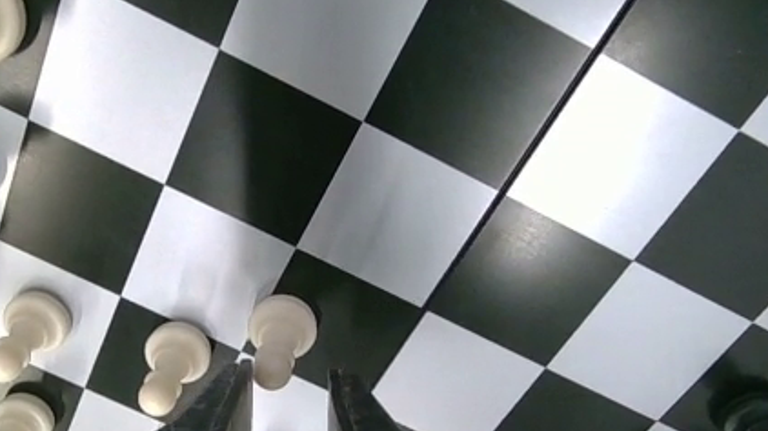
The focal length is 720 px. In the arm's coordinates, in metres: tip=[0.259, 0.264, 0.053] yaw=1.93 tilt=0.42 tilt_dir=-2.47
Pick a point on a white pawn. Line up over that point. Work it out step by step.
White pawn: at (282, 335)
Going straight down, the gripper lands at: (287, 382)
Offset right in the picture ≈ -0.002 m
Offset up in the picture ≈ 0.006 m
Picture right, in the arm's axes = (cos(yaw), sin(yaw)) = (cos(1.93), sin(1.93)) = (-0.352, 0.936)
Picture up, in the arm's axes = (-sin(yaw), cos(yaw)) = (-0.936, -0.352)
Move = offset right * picture right + offset up * picture up = -0.002 * (-0.352, 0.936) + 0.006 * (-0.936, -0.352) = (-0.005, -0.004) m
Goal = tip + move = (0.259, 0.264) + (-0.005, -0.004) = (0.254, 0.260) m
Length of the move = sqrt((-0.005)^2 + (-0.004)^2) = 0.006 m
Lined up before the move (within 0.02 m)? 0.006 < 0.02, so yes
